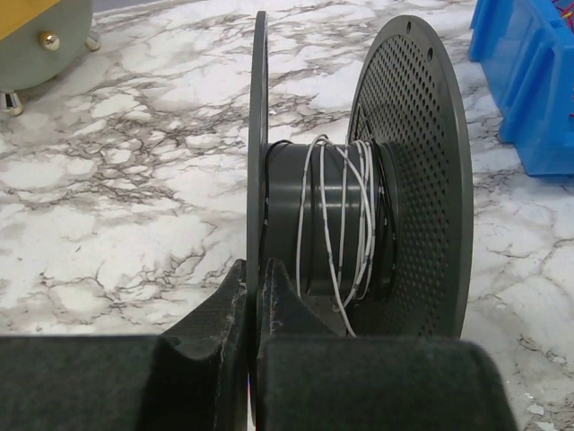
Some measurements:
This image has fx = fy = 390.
<question>Can you measure the surface at (x=491, y=287) to the surface at (x=76, y=229)?</question>
<answer>Approx. 359 mm.</answer>
<question>Distance from the surface at (x=500, y=180) to the surface at (x=569, y=337)?</question>
<answer>Approx. 140 mm.</answer>
<question>How far is the surface at (x=500, y=180) from me, looking through this camera?</question>
<answer>Approx. 345 mm.</answer>
